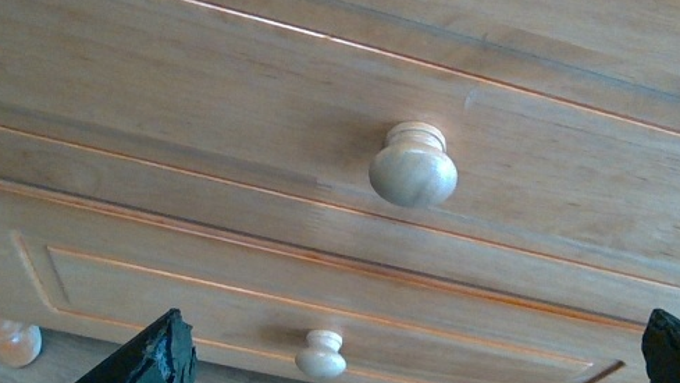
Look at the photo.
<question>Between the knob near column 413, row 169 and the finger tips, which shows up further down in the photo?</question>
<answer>the finger tips</answer>
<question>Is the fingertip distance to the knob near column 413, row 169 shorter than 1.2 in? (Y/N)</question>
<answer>N</answer>
